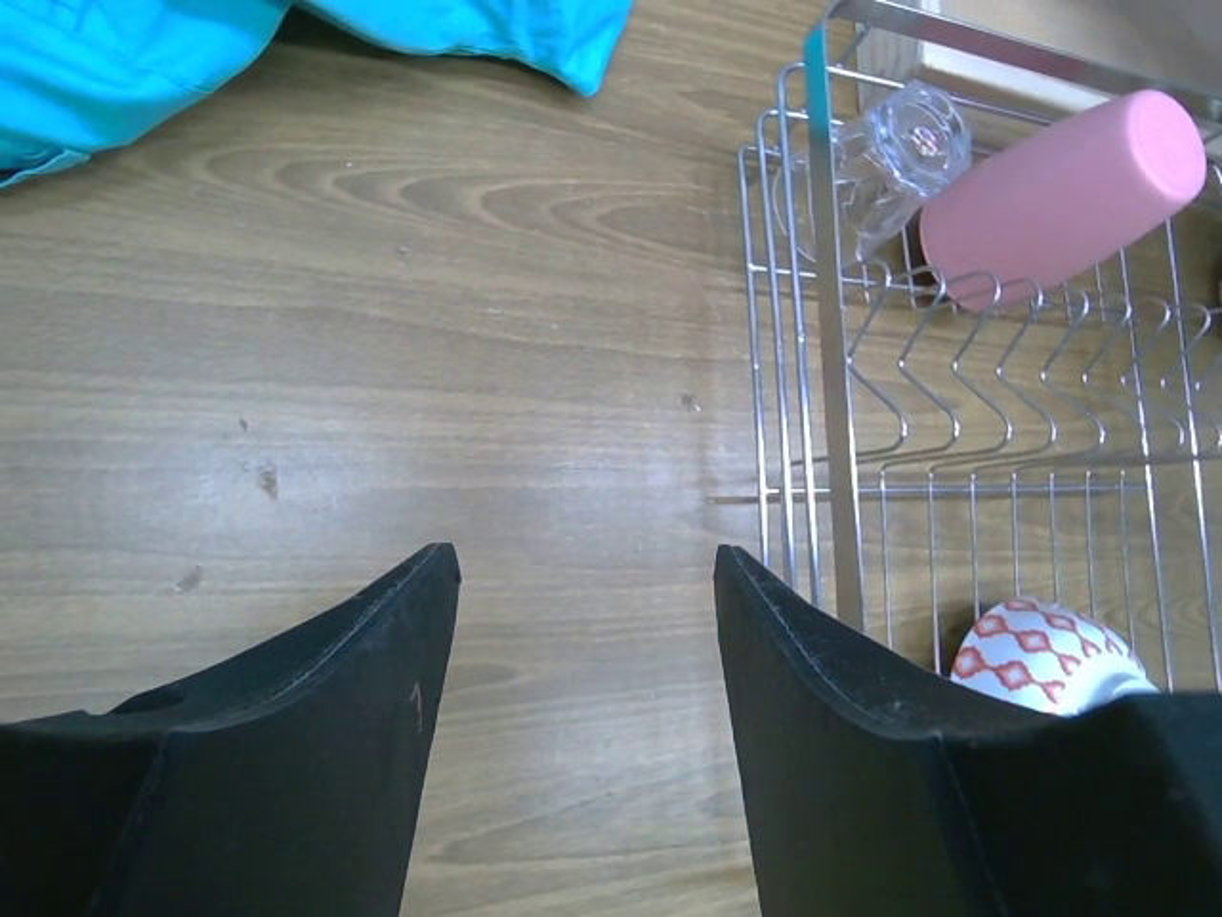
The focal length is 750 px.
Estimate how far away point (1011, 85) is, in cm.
40.6
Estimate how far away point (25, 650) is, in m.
0.26
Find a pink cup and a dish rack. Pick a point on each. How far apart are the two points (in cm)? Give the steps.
Pink cup: at (1075, 191), depth ~ 32.8 cm
Dish rack: at (957, 459), depth ~ 43.1 cm
Gap across the image ~ 11.8 cm
Depth gap = 43.1 - 32.8 = 10.3 cm
Straight-line distance = sqrt(gap across the image**2 + depth gap**2) = sqrt(11.8**2 + 10.3**2) = 15.7 cm
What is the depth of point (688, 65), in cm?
39.3
